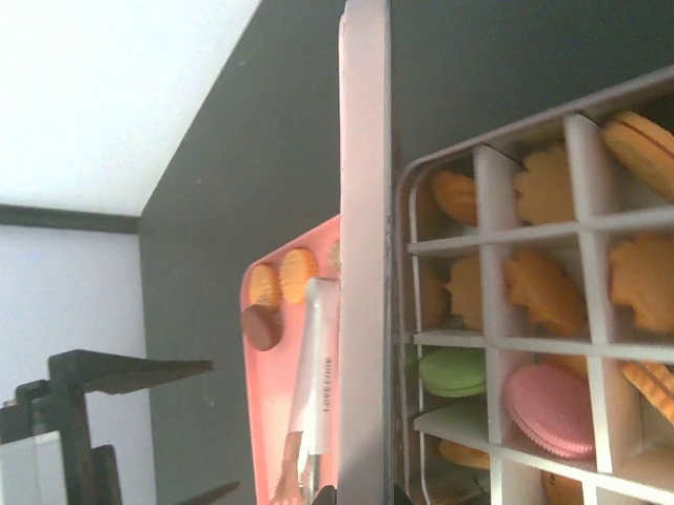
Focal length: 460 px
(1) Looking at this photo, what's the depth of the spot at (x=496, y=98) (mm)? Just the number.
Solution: 256
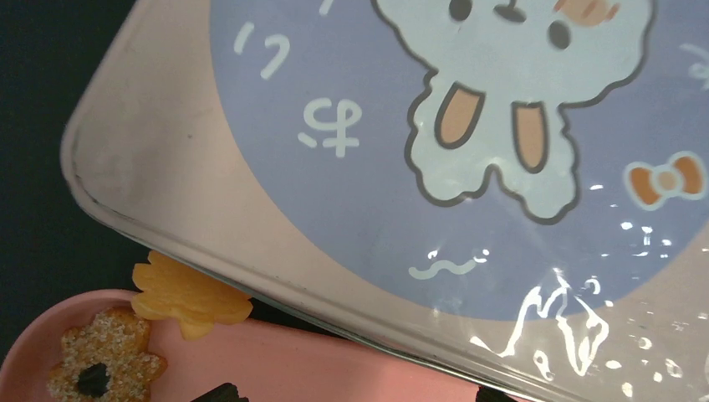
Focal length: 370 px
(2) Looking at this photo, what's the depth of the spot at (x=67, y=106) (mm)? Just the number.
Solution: 147
